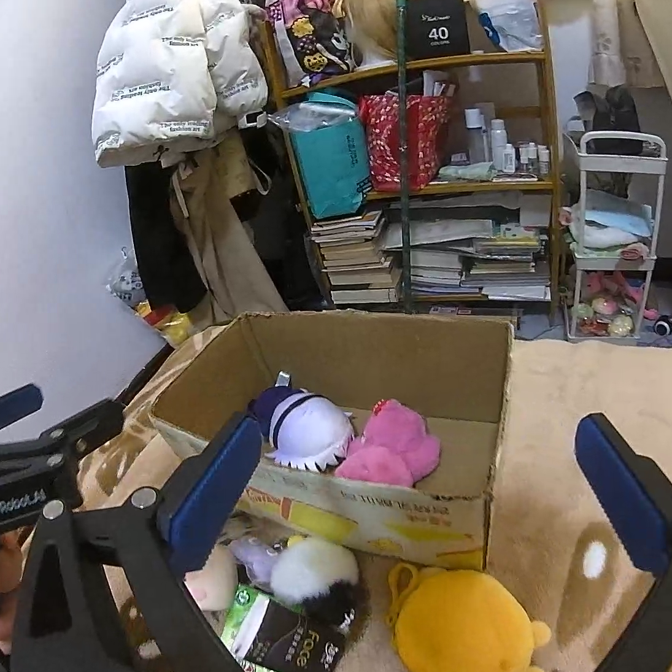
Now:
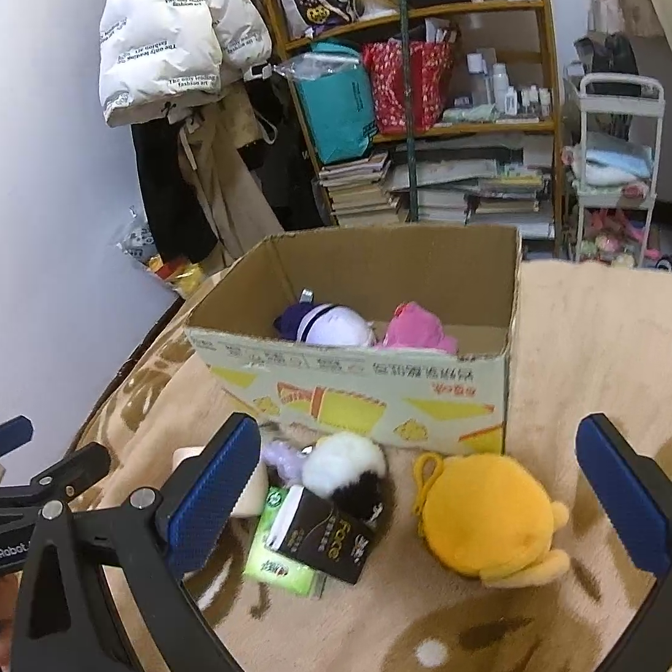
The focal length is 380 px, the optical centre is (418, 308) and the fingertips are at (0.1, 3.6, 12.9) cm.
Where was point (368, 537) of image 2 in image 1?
[338, 643]
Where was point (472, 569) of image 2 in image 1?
out of view
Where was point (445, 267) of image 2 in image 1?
[431, 362]
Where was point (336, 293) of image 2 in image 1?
[315, 378]
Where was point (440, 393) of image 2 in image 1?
[414, 521]
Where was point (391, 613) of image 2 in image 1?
out of view
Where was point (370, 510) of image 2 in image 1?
[342, 617]
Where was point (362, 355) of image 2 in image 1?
[328, 482]
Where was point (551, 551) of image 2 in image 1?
[530, 668]
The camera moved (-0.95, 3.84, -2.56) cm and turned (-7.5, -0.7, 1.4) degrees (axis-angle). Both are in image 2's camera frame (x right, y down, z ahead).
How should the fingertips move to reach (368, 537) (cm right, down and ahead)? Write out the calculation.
Match in image 1: (338, 643)
Lens distortion: too large to triangulate
Estimated depth ≈ 21.9 cm
Right of the camera ≈ -3.4 cm
Down from the camera ≈ 15.3 cm
Offset = (right, down, depth) - fingertips = (-3.4, 15.3, 21.9) - (0.1, 3.6, 12.9) = (-3.5, 11.7, 9.0) cm
Would the fingertips close on that exact spot? no
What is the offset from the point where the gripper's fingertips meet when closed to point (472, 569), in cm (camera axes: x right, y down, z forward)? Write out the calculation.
Match in image 1: out of view, so can't triangulate
Estimated depth ≈ 17.8 cm
Right of the camera ≈ 3.1 cm
Down from the camera ≈ 14.9 cm
Offset = (right, down, depth) - fingertips = (3.1, 14.9, 17.8) - (0.1, 3.6, 12.9) = (3.0, 11.3, 4.9) cm
Would the fingertips close on that exact spot? no
